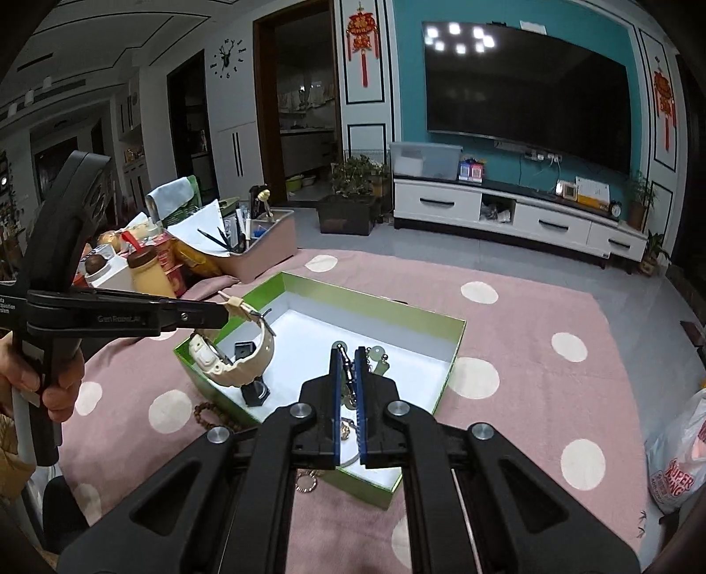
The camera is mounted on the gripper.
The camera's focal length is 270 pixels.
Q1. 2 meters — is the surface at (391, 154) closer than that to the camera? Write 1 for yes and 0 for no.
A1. 1

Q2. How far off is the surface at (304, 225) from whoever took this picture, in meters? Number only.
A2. 2.129

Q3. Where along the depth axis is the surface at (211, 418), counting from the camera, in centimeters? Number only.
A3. 26.6

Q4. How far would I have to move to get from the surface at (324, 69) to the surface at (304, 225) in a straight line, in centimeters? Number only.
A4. 299.0

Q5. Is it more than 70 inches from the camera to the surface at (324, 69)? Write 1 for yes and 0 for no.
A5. 1

